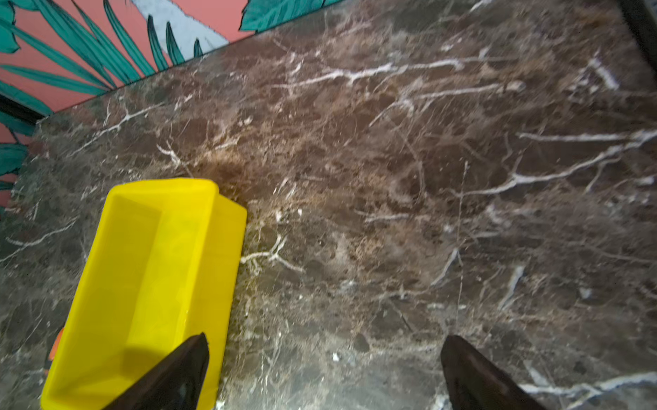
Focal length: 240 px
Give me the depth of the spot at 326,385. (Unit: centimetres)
23.3 centimetres

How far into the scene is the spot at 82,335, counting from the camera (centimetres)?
26.6 centimetres

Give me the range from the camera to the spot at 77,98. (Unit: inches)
23.2 inches

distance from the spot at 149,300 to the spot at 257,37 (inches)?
17.2 inches

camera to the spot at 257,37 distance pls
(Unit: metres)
0.424 metres

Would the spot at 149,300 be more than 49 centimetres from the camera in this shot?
No

